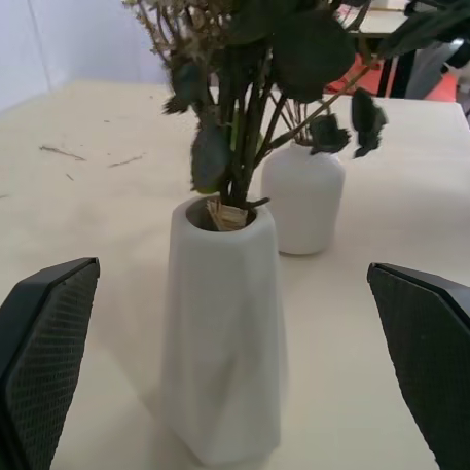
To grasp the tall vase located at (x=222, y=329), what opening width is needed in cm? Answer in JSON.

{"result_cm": 5.7}

